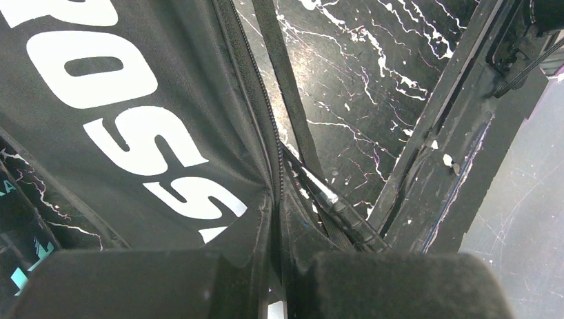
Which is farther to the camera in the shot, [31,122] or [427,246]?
[427,246]

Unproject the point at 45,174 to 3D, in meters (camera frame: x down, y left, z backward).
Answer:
(0.012, 0.180, -0.224)

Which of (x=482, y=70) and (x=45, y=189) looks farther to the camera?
(x=482, y=70)

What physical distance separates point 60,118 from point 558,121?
61.0cm

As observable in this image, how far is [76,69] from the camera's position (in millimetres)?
219

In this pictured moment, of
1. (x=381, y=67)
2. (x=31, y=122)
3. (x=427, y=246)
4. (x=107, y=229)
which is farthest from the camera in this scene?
(x=427, y=246)

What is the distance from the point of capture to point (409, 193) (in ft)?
1.177

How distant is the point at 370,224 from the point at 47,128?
0.316m

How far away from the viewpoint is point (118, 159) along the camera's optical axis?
24.2 cm

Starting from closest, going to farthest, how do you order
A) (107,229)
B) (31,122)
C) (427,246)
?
(31,122), (107,229), (427,246)

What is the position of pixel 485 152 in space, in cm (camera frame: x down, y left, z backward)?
(-0.9, -26.7, -39.0)

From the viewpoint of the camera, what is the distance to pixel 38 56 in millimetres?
210

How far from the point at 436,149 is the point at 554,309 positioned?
1.301 ft

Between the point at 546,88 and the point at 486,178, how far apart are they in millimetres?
159

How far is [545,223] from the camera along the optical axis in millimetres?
456

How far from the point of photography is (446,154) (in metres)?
0.370

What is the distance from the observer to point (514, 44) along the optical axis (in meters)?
0.379

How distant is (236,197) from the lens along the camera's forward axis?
0.896ft

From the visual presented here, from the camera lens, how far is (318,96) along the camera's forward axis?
0.297m

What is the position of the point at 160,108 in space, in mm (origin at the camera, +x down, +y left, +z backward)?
(-41, 98, -242)

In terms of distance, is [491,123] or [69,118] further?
[491,123]

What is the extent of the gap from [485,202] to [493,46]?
201mm
